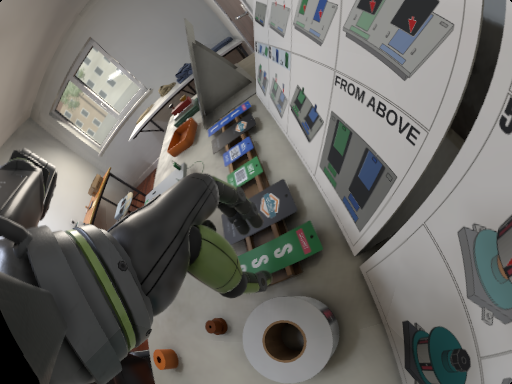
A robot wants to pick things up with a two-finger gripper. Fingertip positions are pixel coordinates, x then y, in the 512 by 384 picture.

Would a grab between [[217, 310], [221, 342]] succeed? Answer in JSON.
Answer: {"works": true}

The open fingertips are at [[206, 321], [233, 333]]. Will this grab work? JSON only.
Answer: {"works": true}

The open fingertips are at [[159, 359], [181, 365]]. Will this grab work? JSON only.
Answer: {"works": true}

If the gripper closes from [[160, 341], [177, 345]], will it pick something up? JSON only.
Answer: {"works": false, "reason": "slips"}

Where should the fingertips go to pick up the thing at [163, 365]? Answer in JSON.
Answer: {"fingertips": [[166, 343], [173, 374]]}

